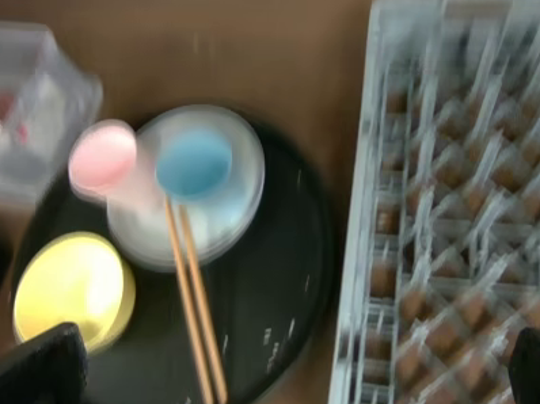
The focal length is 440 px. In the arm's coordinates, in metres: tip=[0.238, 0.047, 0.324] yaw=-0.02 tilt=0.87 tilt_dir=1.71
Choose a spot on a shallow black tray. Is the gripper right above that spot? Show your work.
Shallow black tray: pixel (270, 277)
Going straight down, the gripper lands at: (363, 378)
Error right in the picture ≈ -0.088 m
Error up in the picture ≈ 0.094 m
Picture right, in the arm's axes = (cos(yaw), sin(yaw)) = (cos(-0.02), sin(-0.02)) = (1.000, -0.020)
Picture up, in the arm's axes = (-sin(yaw), cos(yaw)) = (0.020, 1.000)
Move = error right × picture right + error up × picture up = -0.088 × (1.000, -0.020) + 0.094 × (0.020, 1.000) = (-0.086, 0.096) m
Target = tip + move = (0.238, 0.047) + (-0.086, 0.096) = (0.152, 0.143) m
Distance to move = √((-0.086)² + 0.096²) = 0.129 m
Lined up (within 0.02 m)? 0.129 ≥ 0.02, so no
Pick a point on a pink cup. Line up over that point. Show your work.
Pink cup: pixel (110, 168)
Going straight down, the gripper lands at: (363, 378)
Error right in the picture ≈ -0.240 m
Error up in the picture ≈ 0.194 m
Picture right, in the arm's axes = (cos(yaw), sin(yaw)) = (cos(-0.02), sin(-0.02)) = (1.000, -0.020)
Picture up, in the arm's axes = (-sin(yaw), cos(yaw)) = (0.020, 1.000)
Move = error right × picture right + error up × picture up = -0.240 × (1.000, -0.020) + 0.194 × (0.020, 1.000) = (-0.236, 0.199) m
Target = tip + move = (0.238, 0.047) + (-0.236, 0.199) = (0.002, 0.246) m
Distance to move = √((-0.236)² + 0.199²) = 0.309 m
Lined up before moving (within 0.02 m)? 0.309 ≥ 0.02, so no
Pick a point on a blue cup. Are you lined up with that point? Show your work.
Blue cup: pixel (194, 159)
Going straight down, the gripper lands at: (363, 378)
Error right in the picture ≈ -0.155 m
Error up in the picture ≈ 0.204 m
Picture right, in the arm's axes = (cos(yaw), sin(yaw)) = (cos(-0.02), sin(-0.02)) = (1.000, -0.020)
Picture up, in the arm's axes = (-sin(yaw), cos(yaw)) = (0.020, 1.000)
Move = error right × picture right + error up × picture up = -0.155 × (1.000, -0.020) + 0.204 × (0.020, 1.000) = (-0.151, 0.207) m
Target = tip + move = (0.238, 0.047) + (-0.151, 0.207) = (0.087, 0.254) m
Distance to move = √((-0.151)² + 0.207²) = 0.256 m
Lined up (within 0.02 m)? 0.256 ≥ 0.02, so no
